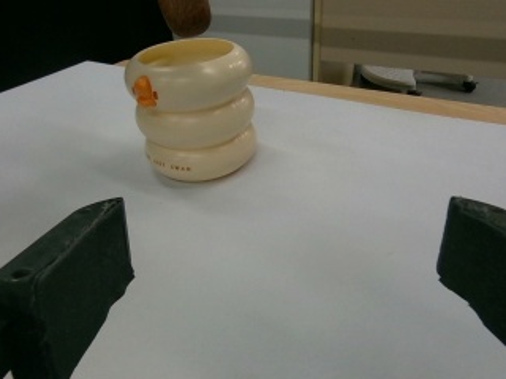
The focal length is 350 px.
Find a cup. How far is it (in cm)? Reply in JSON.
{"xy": [192, 108], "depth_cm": 25.6}
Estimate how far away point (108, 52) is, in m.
1.064
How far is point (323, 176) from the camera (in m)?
0.295
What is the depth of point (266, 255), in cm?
22.9
